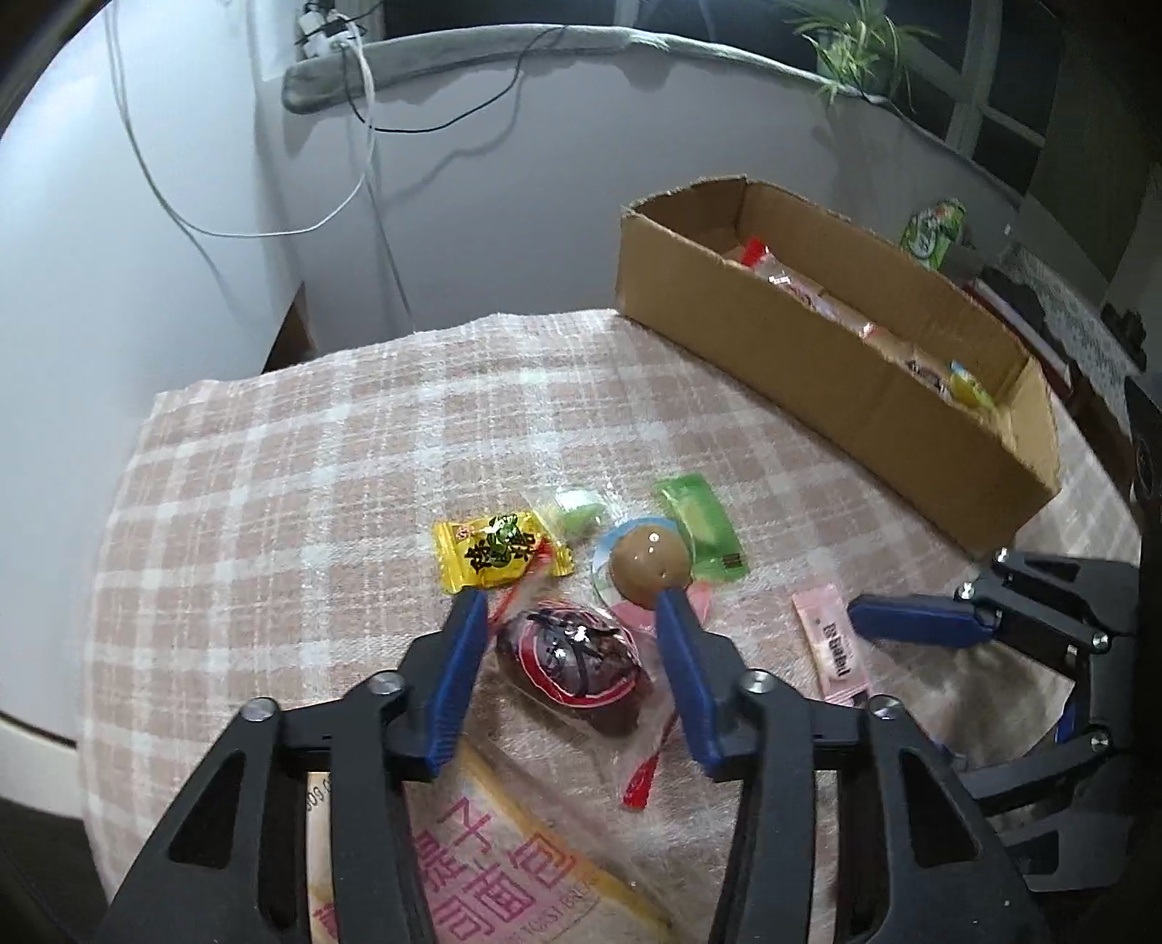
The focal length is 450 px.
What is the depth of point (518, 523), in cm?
15.6
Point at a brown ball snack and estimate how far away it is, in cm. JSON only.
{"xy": [651, 558], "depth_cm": 14.1}
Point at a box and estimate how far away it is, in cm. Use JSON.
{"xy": [953, 457], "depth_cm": 13.9}
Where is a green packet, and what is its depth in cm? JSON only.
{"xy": [688, 499], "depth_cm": 16.3}
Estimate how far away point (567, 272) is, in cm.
61.8
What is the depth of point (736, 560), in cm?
15.4
